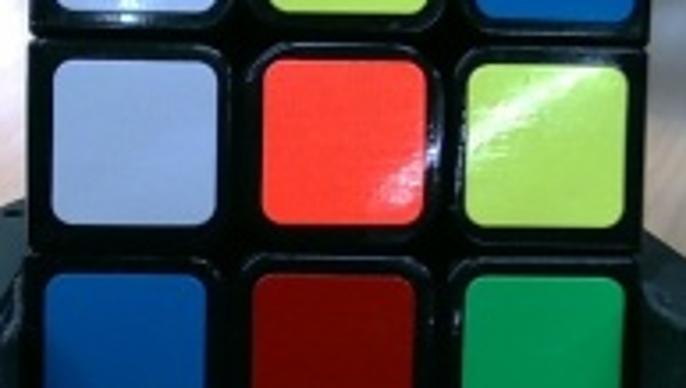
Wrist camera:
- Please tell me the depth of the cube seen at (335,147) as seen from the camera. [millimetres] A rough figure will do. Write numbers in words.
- seventy-four millimetres
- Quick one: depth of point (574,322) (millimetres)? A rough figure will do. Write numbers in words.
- seventy-seven millimetres
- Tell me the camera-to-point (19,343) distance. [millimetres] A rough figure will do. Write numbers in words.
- seventy-one millimetres
